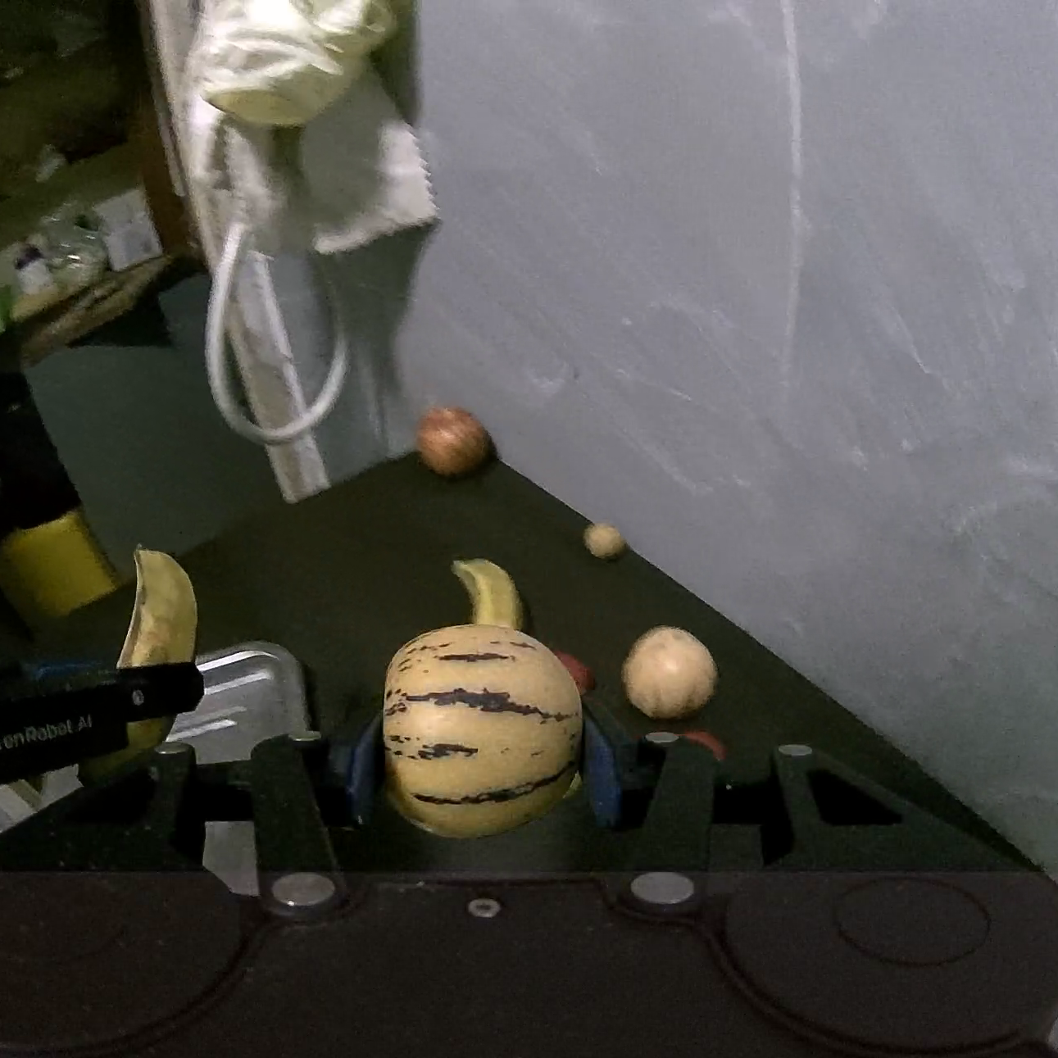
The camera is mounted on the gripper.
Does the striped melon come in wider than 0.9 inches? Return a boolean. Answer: true
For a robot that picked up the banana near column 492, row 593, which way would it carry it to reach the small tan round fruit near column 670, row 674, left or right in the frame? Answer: right
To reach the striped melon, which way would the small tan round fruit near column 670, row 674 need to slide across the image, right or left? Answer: left
